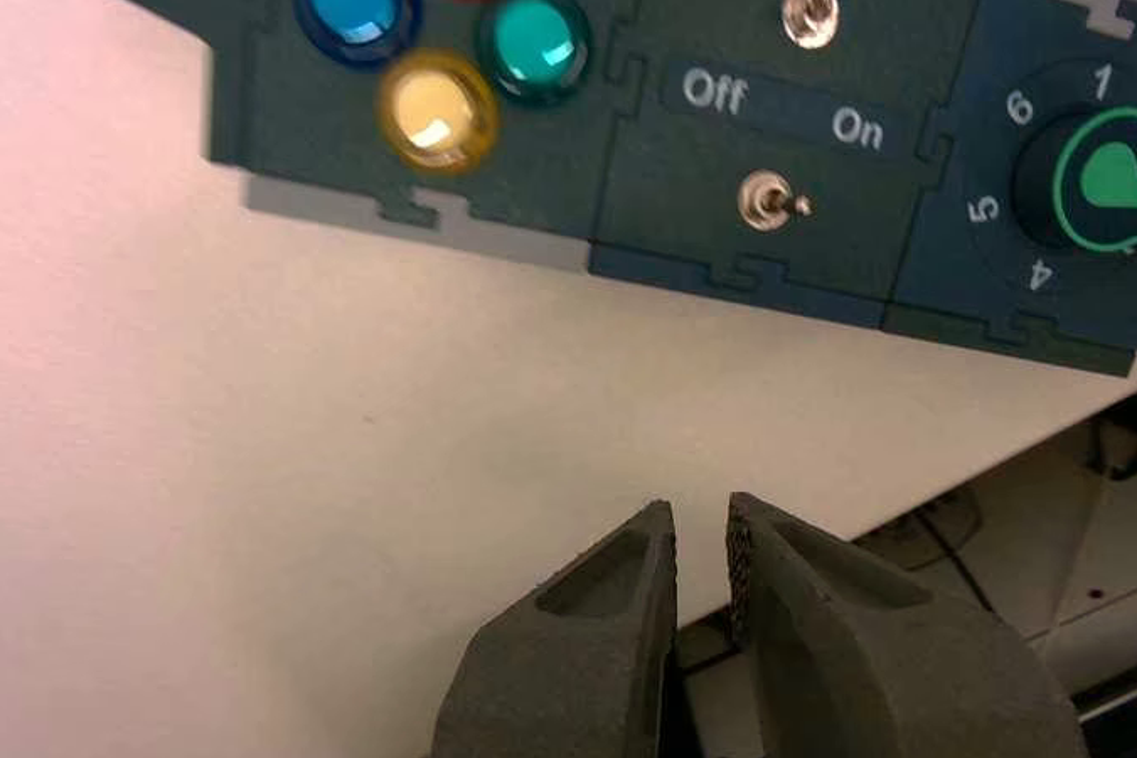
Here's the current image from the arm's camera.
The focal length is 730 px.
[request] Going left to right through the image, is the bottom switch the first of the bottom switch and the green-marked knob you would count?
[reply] yes
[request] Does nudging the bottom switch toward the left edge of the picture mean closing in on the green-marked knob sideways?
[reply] no
